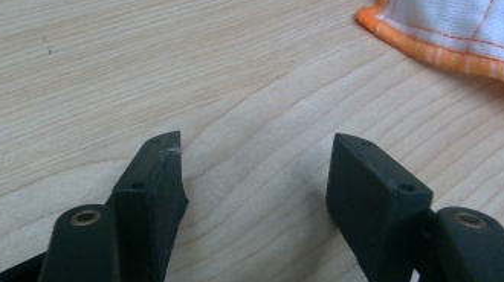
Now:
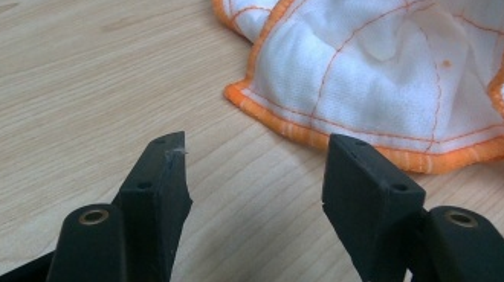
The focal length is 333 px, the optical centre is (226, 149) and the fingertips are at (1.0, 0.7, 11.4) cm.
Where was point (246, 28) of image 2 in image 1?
out of view
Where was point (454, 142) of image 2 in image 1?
out of view
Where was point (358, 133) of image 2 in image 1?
out of view
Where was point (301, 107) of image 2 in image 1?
[458, 29]
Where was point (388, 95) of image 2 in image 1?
out of view
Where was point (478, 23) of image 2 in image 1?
out of view
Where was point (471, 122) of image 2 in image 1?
out of view
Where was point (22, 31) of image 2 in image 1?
out of view
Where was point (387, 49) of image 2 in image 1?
out of view
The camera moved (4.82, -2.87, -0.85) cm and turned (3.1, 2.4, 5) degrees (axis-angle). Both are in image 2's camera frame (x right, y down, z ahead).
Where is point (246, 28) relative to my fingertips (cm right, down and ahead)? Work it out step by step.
Same point in image 1: out of view, so can't triangulate
Depth by eye ≈ 17.8 cm
Right of the camera = (x − centre x) × depth / focal length = (246 − 226) × 17.8 / 333 = 1.1 cm
Down from the camera = (y − centre y) × depth / focal length = (28 − 149) × 17.8 / 333 = -6.5 cm
Offset = (right, down, depth) − fingertips = (1.1, -6.5, 17.8) − (1.0, 0.7, 11.4) = (0.1, -7.2, 6.4) cm
Would the fingertips close on that exact spot? no
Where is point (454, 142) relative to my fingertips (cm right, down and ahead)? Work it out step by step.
Same point in image 1: out of view, so can't triangulate
Depth by eye ≈ 12.8 cm
Right of the camera = (x − centre x) × depth / focal length = (454 − 226) × 12.8 / 333 = 8.8 cm
Down from the camera = (y − centre y) × depth / focal length = (142 − 149) × 12.8 / 333 = -0.3 cm
Offset = (right, down, depth) − fingertips = (8.8, -0.3, 12.8) − (1.0, 0.7, 11.4) = (7.8, -1.0, 1.4) cm
Would the fingertips close on that exact spot? no
